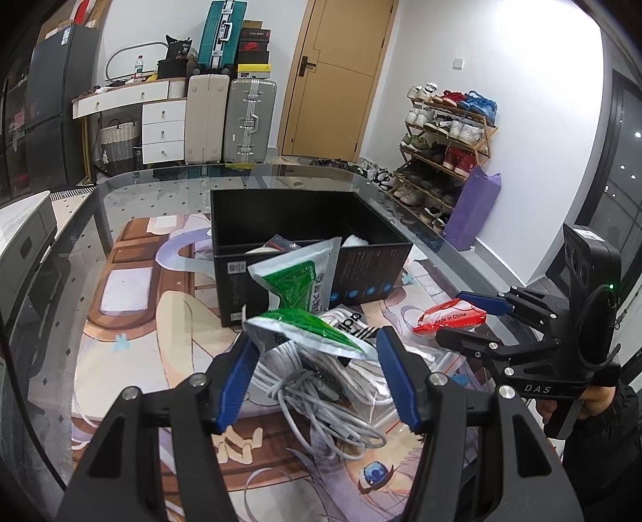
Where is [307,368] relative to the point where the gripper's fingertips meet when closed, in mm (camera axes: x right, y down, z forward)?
(-7, 28, 13)

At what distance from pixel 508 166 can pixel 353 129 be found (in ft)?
5.567

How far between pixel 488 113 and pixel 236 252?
64.10 inches

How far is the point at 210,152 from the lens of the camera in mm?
1593

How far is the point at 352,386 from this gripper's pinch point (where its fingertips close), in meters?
0.041

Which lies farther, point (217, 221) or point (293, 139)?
point (293, 139)

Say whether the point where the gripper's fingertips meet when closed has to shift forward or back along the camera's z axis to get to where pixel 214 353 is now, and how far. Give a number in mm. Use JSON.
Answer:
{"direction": "forward", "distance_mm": 42}

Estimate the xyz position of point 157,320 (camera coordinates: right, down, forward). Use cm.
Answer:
(-14.2, 4.7, 17.9)

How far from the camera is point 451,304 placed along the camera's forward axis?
19.0cm

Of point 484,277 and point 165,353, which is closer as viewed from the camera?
point 165,353

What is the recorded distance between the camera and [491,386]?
18.8 centimetres

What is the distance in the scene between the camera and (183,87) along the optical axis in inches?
47.37

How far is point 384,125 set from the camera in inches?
85.16

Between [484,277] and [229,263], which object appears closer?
[229,263]

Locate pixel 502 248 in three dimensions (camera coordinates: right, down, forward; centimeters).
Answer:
(119.0, -11.8, 127.6)

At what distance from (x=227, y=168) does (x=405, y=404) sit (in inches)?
23.26

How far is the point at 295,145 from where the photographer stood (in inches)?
88.84

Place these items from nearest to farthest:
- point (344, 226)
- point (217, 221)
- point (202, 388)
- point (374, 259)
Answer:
point (202, 388), point (374, 259), point (217, 221), point (344, 226)

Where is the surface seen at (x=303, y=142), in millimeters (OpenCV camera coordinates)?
(-163, -1258, 2264)

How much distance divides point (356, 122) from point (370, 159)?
0.440m

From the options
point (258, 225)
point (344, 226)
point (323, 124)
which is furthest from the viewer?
point (323, 124)

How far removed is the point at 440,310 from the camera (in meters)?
0.189

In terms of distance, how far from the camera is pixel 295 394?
138 mm

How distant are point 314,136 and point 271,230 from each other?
235.5cm

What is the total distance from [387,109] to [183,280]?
8.484 feet

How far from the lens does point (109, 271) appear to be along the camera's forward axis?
0.656 ft

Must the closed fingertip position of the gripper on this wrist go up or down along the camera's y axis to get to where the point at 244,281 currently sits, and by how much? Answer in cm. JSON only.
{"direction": "up", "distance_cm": 2.4}
